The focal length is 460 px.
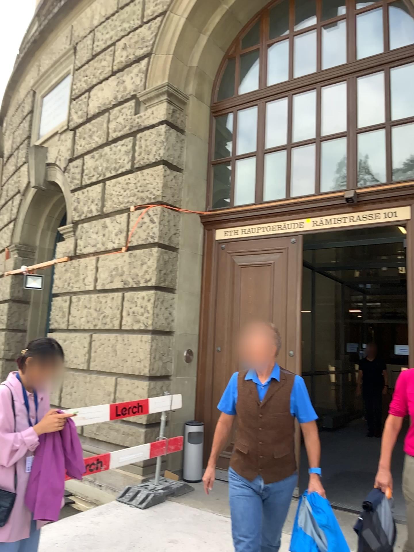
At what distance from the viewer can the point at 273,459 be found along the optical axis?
264 cm

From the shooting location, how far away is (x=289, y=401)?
2.68 meters

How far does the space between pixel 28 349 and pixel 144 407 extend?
2386 millimetres

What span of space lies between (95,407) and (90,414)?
113mm

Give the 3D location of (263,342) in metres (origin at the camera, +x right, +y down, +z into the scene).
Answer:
(0.32, 0.40, 2.69)

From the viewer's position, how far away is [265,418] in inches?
104

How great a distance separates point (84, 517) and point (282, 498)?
7.31 ft

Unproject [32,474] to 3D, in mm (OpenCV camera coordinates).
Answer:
(-832, 948, 2178)

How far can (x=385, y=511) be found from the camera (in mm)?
2686

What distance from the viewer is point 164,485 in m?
4.81

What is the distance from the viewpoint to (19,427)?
2234mm

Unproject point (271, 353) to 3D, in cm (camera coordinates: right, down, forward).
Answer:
(38, 47, 272)

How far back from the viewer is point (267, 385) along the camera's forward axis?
8.82 ft

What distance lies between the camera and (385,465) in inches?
109

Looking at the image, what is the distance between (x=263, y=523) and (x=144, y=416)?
2.12 m

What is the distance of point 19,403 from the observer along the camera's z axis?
226cm
